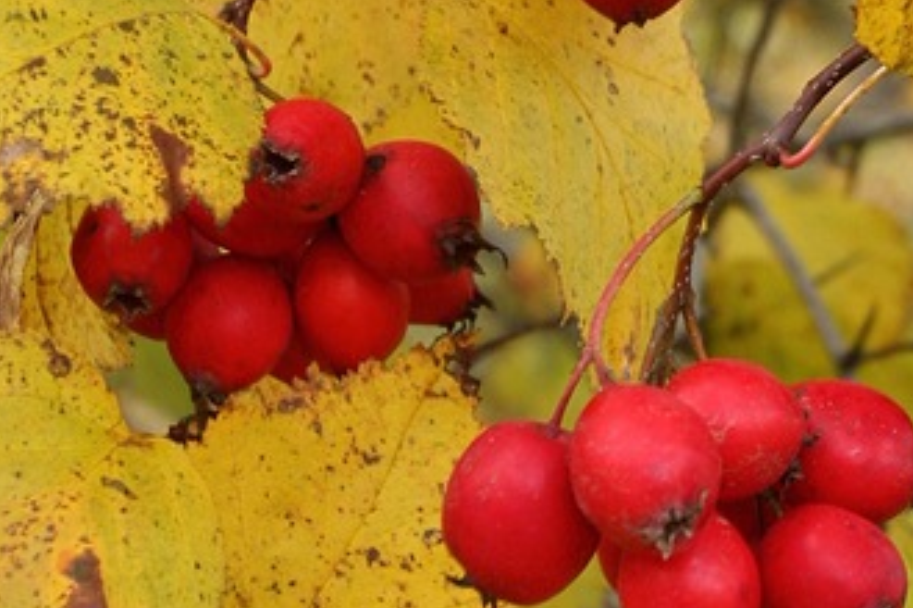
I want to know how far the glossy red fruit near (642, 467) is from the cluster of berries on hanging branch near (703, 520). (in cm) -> 1.3 centimeters
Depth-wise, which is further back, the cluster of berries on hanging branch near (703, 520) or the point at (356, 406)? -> The point at (356, 406)
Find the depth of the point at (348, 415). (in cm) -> 38.5 centimeters
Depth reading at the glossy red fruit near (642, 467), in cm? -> 32.5 centimeters
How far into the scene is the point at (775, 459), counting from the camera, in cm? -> 34.0 centimeters
